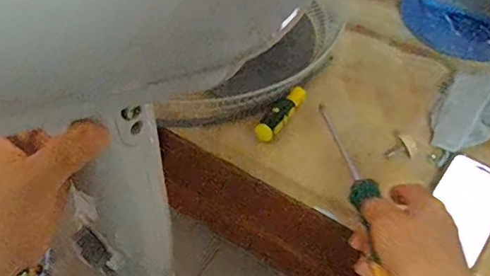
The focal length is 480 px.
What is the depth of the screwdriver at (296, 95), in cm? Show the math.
Edges: (329, 58), (260, 142)
Actual span across the view ≈ 14.3 cm
Apparent span = sqrt((329 - 260)^2 + (142 - 58)^2) = 109 px
Depth = focal length * actual span / apparent span = 480 * 14.3 / 109 = 63.0 cm
